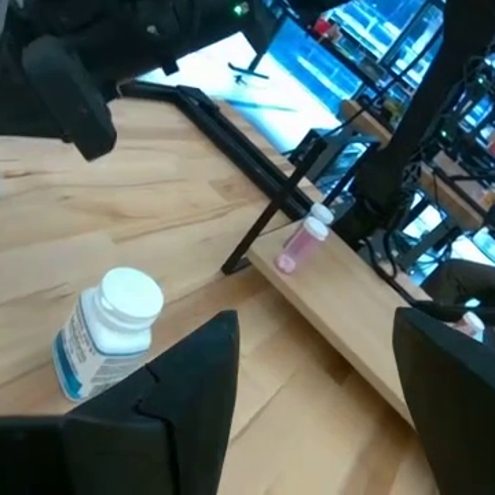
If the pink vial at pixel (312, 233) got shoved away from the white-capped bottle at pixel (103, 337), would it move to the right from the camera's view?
yes
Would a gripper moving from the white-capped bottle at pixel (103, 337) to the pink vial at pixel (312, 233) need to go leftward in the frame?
no
